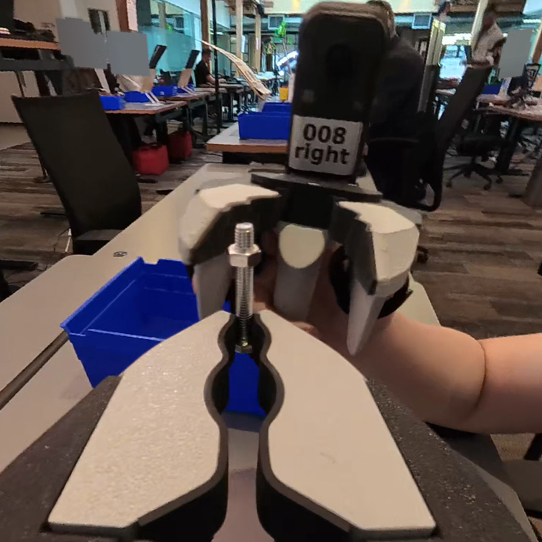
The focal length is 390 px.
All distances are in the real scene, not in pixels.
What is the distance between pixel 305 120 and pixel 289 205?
5.8 cm

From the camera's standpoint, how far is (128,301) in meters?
0.576

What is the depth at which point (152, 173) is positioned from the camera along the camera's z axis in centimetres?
482.3

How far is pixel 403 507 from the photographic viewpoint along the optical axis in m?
0.062

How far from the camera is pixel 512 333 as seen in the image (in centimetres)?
198.1

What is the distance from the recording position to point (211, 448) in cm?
7.1

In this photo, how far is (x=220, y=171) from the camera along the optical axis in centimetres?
187.2

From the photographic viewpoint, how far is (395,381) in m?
0.378

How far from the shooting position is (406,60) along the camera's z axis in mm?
1875

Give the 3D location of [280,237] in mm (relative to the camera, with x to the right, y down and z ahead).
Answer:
(4, -15, 217)

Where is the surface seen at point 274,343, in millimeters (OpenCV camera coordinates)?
(1, 21, 108)

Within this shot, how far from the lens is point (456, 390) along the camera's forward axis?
1.308 ft

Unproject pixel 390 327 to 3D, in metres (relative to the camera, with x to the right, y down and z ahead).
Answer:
(0.109, 0.056, 0.368)
